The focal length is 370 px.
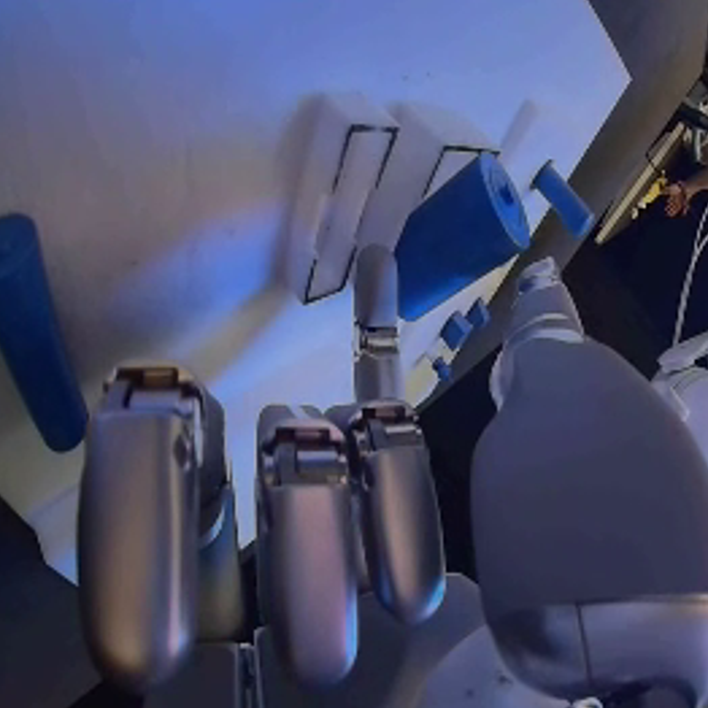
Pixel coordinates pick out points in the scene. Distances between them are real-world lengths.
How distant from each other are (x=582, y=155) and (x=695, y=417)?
20.6 centimetres

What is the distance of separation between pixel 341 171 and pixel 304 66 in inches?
0.97

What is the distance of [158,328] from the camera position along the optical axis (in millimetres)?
102

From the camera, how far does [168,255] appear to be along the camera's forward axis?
0.090m

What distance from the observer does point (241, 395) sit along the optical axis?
0.520 feet

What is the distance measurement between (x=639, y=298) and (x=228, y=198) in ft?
8.658

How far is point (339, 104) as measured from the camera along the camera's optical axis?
8.7 centimetres

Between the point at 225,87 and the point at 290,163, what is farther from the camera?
the point at 290,163

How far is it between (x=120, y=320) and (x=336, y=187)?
0.066 metres

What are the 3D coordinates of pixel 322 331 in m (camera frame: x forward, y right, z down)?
(0.171, -0.015, -0.009)

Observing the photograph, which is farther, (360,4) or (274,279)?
(274,279)

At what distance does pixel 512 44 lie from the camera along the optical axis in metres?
0.110

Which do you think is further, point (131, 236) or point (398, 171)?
point (398, 171)

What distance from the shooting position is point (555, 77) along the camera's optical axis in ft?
0.461

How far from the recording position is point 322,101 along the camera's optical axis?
0.088 metres

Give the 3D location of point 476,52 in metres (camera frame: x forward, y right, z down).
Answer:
(0.105, 0.038, -0.085)

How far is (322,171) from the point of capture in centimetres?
9.6

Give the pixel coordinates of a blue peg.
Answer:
(25, 331)
